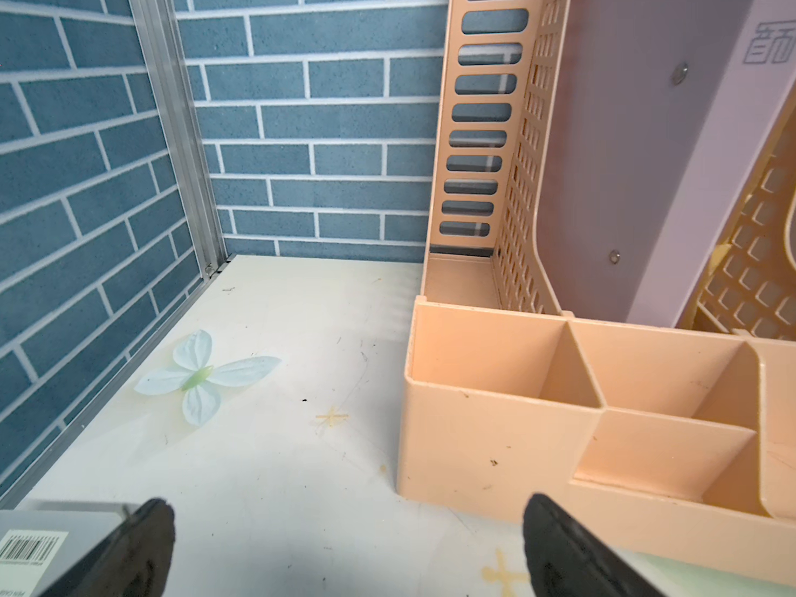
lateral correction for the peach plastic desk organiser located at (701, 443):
right
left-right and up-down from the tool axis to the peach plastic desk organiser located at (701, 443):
17.0 cm to the right; 4.9 cm down
